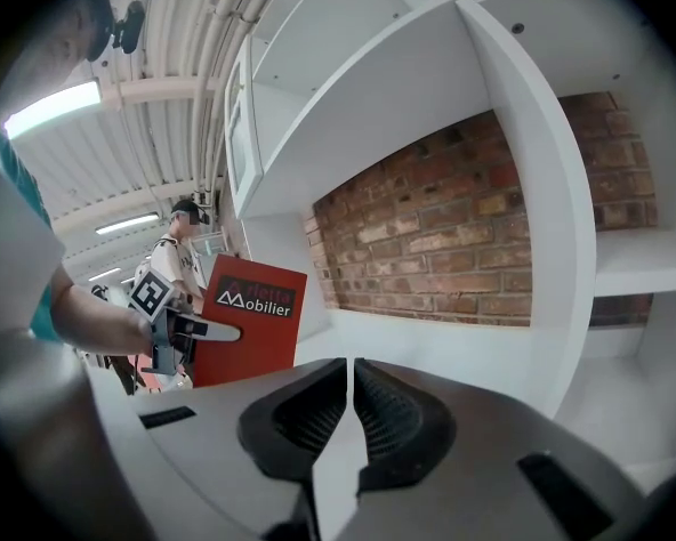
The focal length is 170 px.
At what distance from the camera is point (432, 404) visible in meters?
0.048

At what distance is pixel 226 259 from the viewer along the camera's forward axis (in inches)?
10.95

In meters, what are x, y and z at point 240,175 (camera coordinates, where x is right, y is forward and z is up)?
(-0.302, 0.459, 0.293)

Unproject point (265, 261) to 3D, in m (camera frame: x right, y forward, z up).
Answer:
(-0.265, 0.609, 0.032)

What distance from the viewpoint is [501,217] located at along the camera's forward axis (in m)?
0.269

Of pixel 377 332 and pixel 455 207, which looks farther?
pixel 377 332

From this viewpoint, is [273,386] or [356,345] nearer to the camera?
[273,386]

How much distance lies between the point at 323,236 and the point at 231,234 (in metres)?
2.628

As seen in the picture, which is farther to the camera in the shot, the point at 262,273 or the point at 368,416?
the point at 262,273

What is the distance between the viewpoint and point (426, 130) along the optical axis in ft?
0.858

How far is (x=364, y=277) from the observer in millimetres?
634

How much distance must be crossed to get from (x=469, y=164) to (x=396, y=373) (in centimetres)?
43.7

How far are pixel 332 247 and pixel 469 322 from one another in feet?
1.849

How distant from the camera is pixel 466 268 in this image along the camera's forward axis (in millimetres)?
357

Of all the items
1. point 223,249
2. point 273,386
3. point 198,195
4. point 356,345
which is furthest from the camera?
point 223,249

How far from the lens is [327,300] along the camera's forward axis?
2.913 ft

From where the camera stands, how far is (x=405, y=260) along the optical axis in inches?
19.01

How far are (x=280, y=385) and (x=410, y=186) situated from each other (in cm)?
48.8

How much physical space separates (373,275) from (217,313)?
0.477 meters

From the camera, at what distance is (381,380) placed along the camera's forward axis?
2.89 inches

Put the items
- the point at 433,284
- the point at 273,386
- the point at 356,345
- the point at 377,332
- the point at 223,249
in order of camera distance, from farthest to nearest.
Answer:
the point at 223,249
the point at 356,345
the point at 377,332
the point at 433,284
the point at 273,386

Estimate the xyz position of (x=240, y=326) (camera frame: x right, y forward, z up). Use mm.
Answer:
(-166, 264, -94)

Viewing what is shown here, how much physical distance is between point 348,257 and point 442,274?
355 mm
